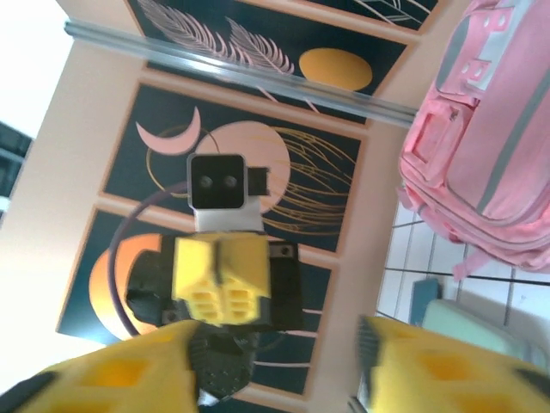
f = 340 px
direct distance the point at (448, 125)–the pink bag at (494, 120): 10.6cm
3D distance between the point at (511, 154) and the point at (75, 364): 38.2cm
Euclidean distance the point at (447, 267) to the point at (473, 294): 8.4cm
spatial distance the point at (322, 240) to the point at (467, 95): 49.0cm
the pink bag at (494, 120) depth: 35.9cm
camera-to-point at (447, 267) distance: 53.9cm
